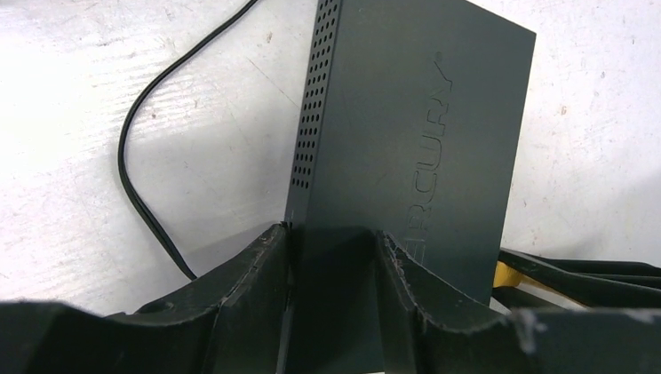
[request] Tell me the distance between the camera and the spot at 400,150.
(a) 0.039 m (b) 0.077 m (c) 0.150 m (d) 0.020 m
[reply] c
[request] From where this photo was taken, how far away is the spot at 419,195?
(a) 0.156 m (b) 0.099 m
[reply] a
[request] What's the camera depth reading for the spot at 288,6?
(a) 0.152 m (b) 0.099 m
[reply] a
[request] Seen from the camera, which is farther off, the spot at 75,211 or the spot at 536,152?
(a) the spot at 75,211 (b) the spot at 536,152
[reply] b
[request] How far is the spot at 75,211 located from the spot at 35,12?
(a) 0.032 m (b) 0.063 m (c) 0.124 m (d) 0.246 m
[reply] b
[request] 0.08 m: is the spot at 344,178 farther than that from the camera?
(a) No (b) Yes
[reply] b
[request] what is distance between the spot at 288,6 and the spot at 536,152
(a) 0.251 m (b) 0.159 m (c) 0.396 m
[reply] b
